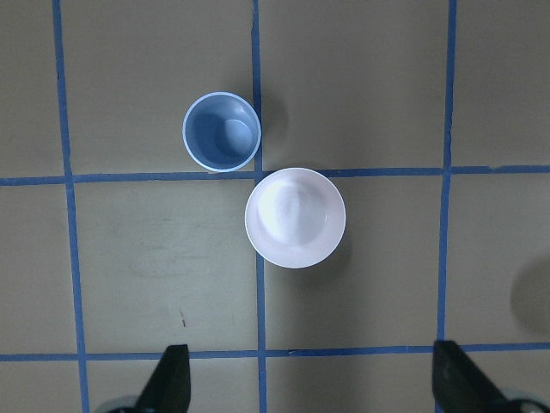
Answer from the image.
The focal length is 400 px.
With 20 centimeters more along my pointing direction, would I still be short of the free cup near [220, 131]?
yes

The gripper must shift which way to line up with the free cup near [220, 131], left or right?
left

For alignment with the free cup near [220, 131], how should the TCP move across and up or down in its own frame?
left by 8.7 centimeters; up by 11.5 centimeters

